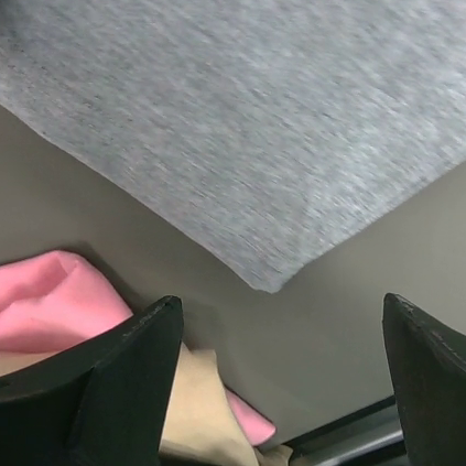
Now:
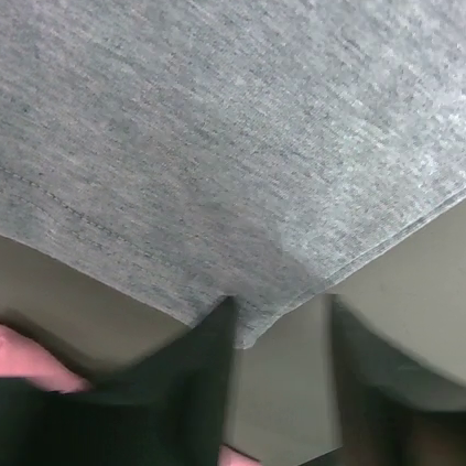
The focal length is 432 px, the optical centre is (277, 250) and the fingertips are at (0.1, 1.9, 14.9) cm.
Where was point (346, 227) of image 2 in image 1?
[363, 183]
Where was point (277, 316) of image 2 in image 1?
[301, 264]
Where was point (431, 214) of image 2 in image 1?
[433, 174]
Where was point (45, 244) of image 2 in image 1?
[124, 179]
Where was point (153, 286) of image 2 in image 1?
[202, 225]
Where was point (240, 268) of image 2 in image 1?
[274, 215]
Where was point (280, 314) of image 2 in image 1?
[304, 262]
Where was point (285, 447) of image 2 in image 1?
[298, 411]
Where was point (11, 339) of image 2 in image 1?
[81, 268]
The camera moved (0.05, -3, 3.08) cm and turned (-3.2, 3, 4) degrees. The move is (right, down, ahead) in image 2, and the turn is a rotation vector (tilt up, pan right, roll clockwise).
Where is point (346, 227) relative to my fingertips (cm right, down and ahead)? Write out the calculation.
Match in image 1: (363, 183)
Lens distortion: small
With the camera's turn undone = (363, 183) rotated by (3.2, -3, -4) degrees = (335, 154)
Parallax in y = 154 - 227 = -73 px
Pixels from centre = 154 - 250 = -96 px
Depth = (focal length * move down - pixels from centre * move ahead) / parallax = (432 * (-3) - (-96) * 3.08) / (-73) = (-1296 - (-295.68)) / (-73) = -1000.32 / (-73) = 13.7 cm
Right of the camera = (x - centre x) * depth / focal length = (346 - 277) * 13.7 / 432 = 2.2 cm
Down from the camera = (y - centre y) * depth / focal length = (227 - 250) * 13.7 / 432 = -0.7 cm
From the fingertips = (right, down, depth) - fingertips = (2.2, -0.7, 13.7) - (0.1, 1.9, 14.9) = (2.1, -2.6, -1.2) cm
Between the fingers? no
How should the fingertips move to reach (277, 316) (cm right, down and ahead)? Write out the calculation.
Match in image 1: (301, 264)
Lens distortion: small
With the camera's turn undone = (301, 264) rotated by (3.2, -3, -4) degrees = (278, 239)
Parallax in y = 239 - 316 = -77 px
Pixels from centre = 239 - 250 = -11 px
Depth = (focal length * move down - pixels from centre * move ahead) / parallax = (432 * (-3) - (-11) * 3.08) / (-77) = (-1296 - (-33.88)) / (-77) = -1262.12 / (-77) = 16.4 cm
Right of the camera = (x - centre x) * depth / focal length = (277 - 277) * 16.4 / 432 = 0.0 cm
Down from the camera = (y - centre y) * depth / focal length = (316 - 250) * 16.4 / 432 = 2.5 cm
From the fingertips = (right, down, depth) - fingertips = (0.0, 2.5, 16.4) - (0.1, 1.9, 14.9) = (-0.1, 0.6, 1.5) cm
Between the fingers? maybe
